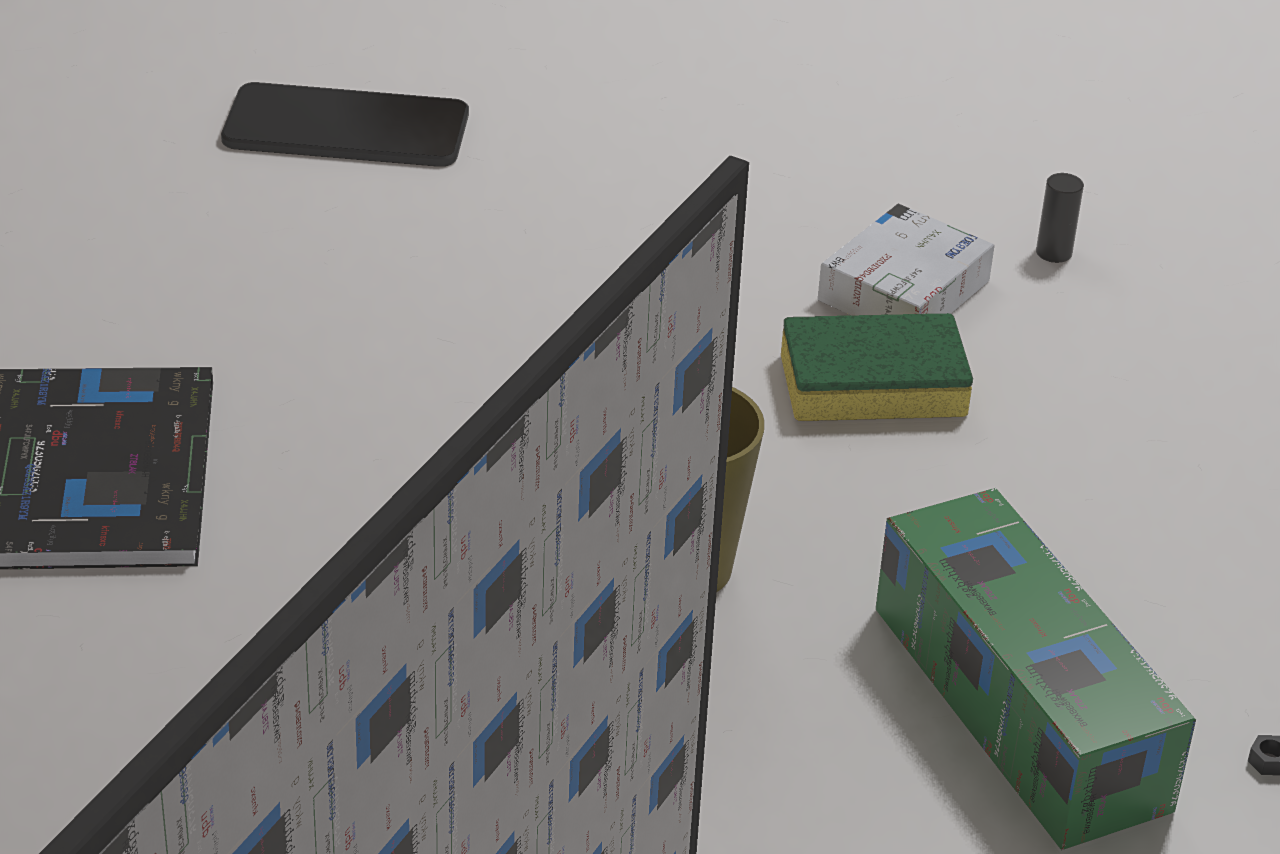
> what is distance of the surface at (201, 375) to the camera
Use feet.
~5.3 feet
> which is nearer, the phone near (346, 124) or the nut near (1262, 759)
the nut
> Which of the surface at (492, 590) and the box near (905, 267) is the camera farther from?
the box near (905, 267)
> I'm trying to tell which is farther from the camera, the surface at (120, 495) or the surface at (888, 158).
the surface at (888, 158)
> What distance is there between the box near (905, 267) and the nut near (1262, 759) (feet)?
~1.4 feet
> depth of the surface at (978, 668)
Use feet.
~4.6 feet
